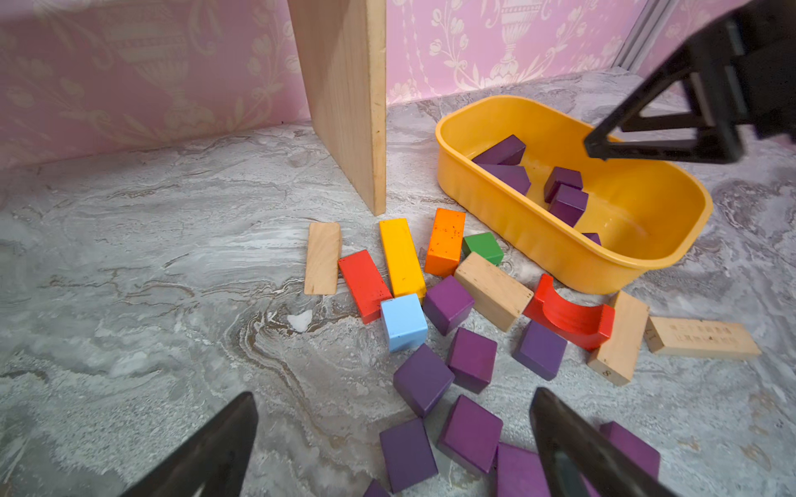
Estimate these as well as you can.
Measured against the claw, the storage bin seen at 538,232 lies right.
